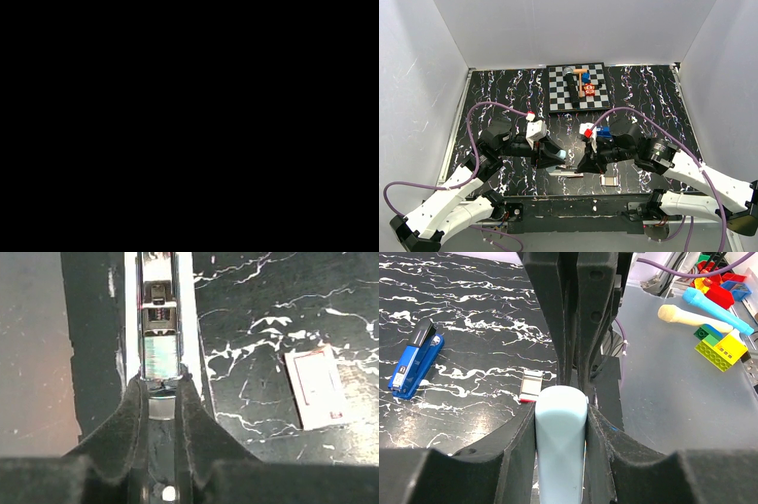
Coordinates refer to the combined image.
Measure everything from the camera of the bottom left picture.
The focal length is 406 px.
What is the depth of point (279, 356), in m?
0.366
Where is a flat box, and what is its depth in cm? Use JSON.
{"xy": [318, 384], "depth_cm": 34.1}
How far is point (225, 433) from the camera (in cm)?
9.3
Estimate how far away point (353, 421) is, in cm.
33.9
